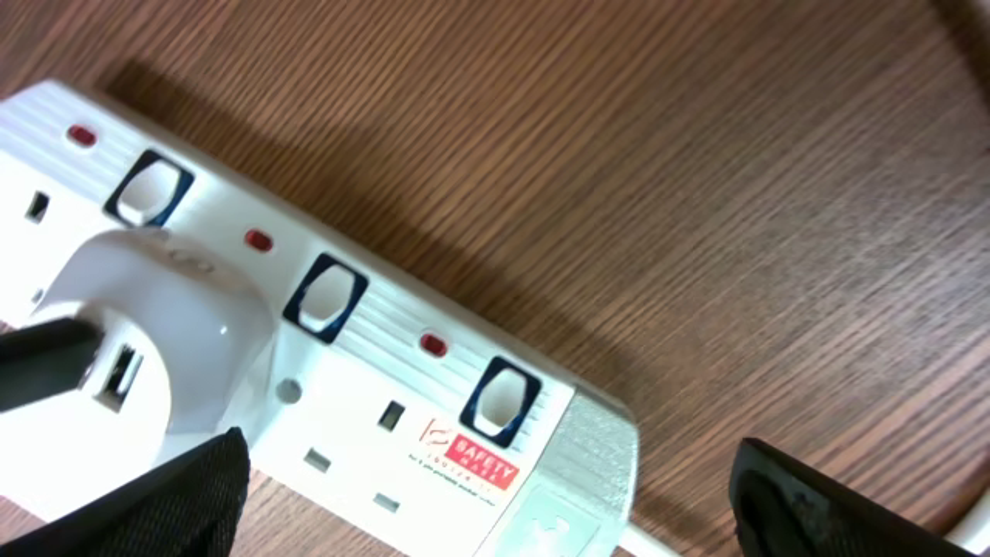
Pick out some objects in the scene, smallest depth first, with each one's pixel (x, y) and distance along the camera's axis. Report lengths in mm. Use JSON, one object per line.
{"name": "white plug adapter", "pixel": [183, 330], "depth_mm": 101}
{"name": "white power strip", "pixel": [415, 420], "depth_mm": 128}

